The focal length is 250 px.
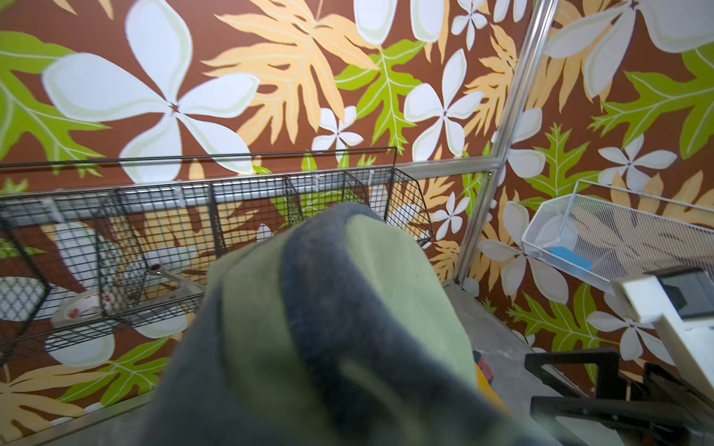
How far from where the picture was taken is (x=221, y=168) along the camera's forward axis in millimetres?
399

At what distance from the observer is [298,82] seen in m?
0.397

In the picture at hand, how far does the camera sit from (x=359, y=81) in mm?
441

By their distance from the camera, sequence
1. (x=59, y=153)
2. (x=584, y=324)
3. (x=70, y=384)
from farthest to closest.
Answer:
(x=584, y=324)
(x=70, y=384)
(x=59, y=153)

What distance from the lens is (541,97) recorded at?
59.2 cm

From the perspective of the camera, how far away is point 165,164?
363mm

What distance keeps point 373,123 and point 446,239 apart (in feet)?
1.479

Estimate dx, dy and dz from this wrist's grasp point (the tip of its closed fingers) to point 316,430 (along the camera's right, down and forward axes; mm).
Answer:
(-11, 7, -20)

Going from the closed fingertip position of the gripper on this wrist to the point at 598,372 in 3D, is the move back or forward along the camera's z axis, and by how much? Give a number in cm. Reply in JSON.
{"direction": "forward", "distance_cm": 14.1}

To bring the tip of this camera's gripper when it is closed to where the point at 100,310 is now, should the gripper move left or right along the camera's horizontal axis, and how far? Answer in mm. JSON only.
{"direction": "left", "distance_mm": 306}

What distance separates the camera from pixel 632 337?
509 mm

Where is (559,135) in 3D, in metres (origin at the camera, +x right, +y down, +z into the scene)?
(0.466, -0.182, 0.571)

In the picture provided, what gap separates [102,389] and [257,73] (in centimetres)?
61.0

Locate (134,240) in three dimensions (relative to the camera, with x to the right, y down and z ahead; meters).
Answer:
(-0.340, 0.029, 0.383)

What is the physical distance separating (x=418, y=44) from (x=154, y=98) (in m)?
0.430

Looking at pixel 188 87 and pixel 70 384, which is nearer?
pixel 188 87

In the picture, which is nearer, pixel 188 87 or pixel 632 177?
pixel 188 87

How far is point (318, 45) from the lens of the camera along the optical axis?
387 millimetres

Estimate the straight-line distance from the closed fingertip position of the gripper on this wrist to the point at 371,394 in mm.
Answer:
25

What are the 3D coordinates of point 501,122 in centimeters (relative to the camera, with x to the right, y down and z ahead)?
(38.4, -24.3, 66.0)

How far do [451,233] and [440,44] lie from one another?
481 mm

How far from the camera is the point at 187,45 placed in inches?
12.55

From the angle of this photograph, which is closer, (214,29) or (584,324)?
(214,29)

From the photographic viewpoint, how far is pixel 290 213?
0.484 meters

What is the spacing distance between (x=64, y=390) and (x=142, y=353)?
0.118 m

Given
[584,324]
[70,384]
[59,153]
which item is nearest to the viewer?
[59,153]

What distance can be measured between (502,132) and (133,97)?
2.505 feet
